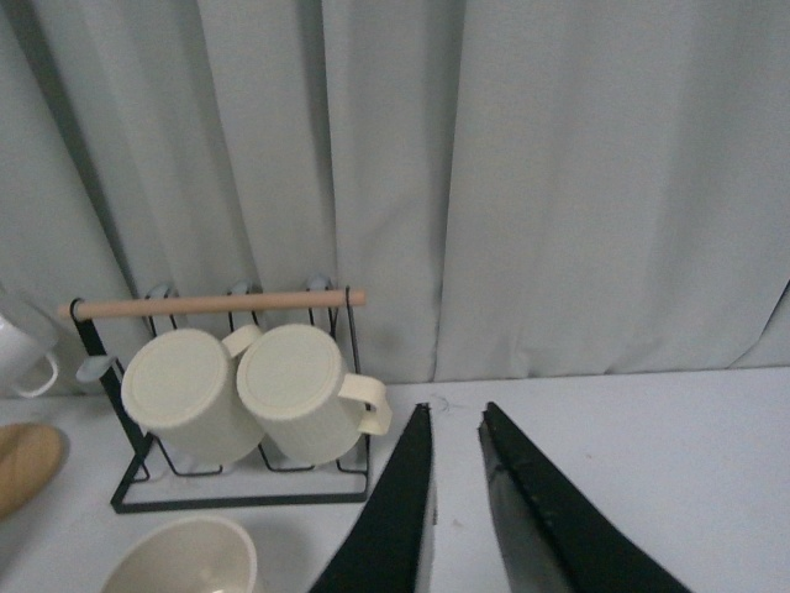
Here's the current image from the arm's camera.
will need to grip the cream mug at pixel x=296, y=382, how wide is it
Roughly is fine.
About 7 centimeters across.

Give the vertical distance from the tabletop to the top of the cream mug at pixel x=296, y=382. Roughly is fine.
It reaches 17 centimeters.

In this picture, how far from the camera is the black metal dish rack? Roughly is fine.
I'd estimate 46 centimeters.

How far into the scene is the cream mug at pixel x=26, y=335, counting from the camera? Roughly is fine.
Roughly 41 centimeters from the viewpoint.

